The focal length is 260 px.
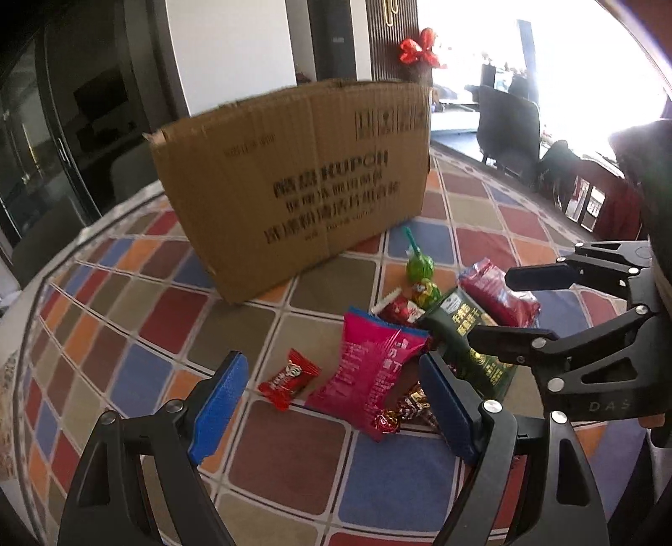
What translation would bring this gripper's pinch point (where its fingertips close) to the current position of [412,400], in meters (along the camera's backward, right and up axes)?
(-0.002, 0.046, -0.031)

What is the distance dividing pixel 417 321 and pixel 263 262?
126 mm

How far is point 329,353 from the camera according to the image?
186 mm

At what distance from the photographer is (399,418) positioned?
13.7 cm

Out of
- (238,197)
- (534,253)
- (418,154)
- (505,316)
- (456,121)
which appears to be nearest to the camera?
(238,197)

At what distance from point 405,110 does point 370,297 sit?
6.34 inches

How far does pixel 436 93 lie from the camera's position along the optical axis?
2002mm

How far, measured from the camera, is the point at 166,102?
0.883 m

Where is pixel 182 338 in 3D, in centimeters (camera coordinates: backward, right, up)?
(-20.3, -13.6, -4.8)

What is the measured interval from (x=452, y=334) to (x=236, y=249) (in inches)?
6.38

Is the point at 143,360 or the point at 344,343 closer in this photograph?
the point at 344,343

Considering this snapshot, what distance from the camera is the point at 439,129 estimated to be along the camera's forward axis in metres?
2.189

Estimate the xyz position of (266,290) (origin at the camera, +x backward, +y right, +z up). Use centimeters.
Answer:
(-22.5, -6.0, -0.4)

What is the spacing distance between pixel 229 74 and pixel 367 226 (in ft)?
4.278

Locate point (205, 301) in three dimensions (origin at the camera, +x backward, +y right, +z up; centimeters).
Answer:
(-23.0, -12.4, -1.5)

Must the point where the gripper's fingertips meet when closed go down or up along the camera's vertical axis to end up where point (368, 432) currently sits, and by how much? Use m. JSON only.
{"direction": "down", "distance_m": 0.053}

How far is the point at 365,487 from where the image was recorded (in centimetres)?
12.2

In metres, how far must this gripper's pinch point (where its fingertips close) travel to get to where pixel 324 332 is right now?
0.068

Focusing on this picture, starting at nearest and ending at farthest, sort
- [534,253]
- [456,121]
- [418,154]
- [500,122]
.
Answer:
[418,154], [534,253], [500,122], [456,121]

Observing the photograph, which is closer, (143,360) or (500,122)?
(143,360)

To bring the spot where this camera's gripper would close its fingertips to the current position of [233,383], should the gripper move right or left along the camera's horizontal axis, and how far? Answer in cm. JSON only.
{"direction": "left", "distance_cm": 4.0}

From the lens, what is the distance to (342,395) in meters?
0.143

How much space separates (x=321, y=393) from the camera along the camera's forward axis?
151mm

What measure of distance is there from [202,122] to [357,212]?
0.192 metres

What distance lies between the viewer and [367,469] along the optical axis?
0.130m

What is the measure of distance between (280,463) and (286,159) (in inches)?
7.78

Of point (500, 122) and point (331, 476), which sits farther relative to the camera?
point (500, 122)
